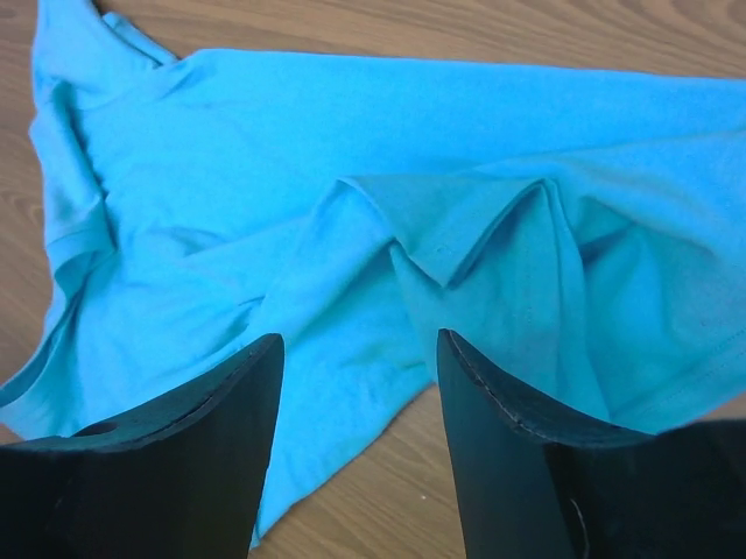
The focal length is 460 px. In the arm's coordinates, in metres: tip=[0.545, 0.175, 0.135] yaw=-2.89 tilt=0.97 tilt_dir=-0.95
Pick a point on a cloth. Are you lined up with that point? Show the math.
Cloth: at (353, 206)
Spot straight below the gripper: (434, 325)
Gap right in the picture ~ -0.036 m
Gap up in the picture ~ 0.055 m
Picture right, in the arm's axes = (cos(yaw), sin(yaw)) = (cos(-2.89), sin(-2.89)) = (-0.969, -0.249)
Picture up, in the arm's axes = (-sin(yaw), cos(yaw)) = (0.249, -0.969)
Move = gap right * picture right + gap up * picture up = -0.036 * (-0.969, -0.249) + 0.055 * (0.249, -0.969) = (0.049, -0.044) m
Goal = tip + move = (0.545, 0.175) + (0.049, -0.044) = (0.594, 0.131) m
Distance to move = sqrt(0.049**2 + (-0.044)**2) = 0.066 m
Lined up (within 0.02 m)? 0.066 >= 0.02, so no
